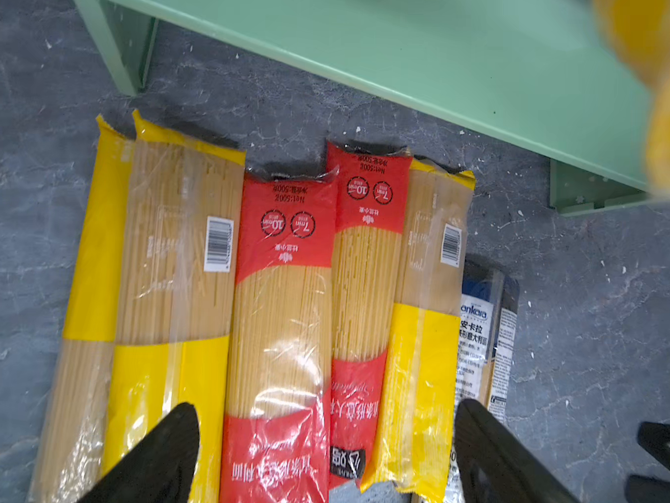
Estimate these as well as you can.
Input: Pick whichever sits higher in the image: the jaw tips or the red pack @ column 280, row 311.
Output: The red pack @ column 280, row 311
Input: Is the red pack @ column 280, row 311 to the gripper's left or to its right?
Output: Left
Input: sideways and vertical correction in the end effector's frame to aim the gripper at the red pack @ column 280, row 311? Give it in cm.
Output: Left 3.7cm / down 8.0cm
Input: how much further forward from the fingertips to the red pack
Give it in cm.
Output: 14.8cm
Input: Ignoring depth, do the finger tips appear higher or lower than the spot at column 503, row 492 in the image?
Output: Higher
